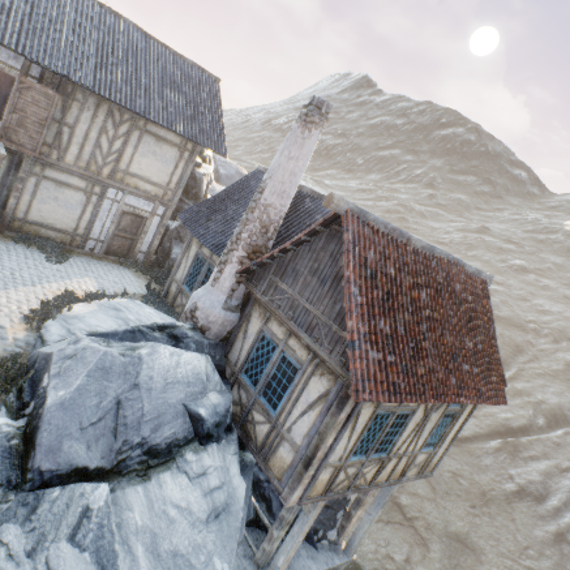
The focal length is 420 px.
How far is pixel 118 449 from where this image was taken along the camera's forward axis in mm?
7361

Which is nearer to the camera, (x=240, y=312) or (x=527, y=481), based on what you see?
(x=240, y=312)

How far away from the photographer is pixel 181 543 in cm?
676

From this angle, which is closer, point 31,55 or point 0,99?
point 31,55

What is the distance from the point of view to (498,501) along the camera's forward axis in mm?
27796

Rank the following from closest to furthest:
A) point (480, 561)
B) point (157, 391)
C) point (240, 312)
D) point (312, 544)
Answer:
point (157, 391), point (240, 312), point (312, 544), point (480, 561)

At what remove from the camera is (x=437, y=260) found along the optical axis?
1157 centimetres

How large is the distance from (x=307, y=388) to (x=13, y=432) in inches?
217

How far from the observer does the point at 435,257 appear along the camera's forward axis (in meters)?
11.6

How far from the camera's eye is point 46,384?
726 cm

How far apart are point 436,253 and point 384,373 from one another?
4.59 metres

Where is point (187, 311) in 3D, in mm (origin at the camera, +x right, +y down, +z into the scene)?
(-2730, 679, 11381)

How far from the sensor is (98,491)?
635 centimetres

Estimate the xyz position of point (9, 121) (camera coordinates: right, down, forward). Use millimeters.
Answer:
(-8818, -5234, 12423)

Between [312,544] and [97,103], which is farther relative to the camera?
[97,103]

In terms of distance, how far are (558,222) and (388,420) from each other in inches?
3479

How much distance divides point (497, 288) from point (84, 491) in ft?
181

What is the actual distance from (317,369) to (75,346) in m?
4.95

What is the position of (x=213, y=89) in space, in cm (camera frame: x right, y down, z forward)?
(-328, -888, 1812)

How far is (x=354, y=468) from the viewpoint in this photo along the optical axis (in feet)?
32.7

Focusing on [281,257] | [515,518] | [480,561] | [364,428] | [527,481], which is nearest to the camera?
[364,428]

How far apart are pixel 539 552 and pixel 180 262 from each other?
85.3 ft

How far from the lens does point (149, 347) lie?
8.74 m
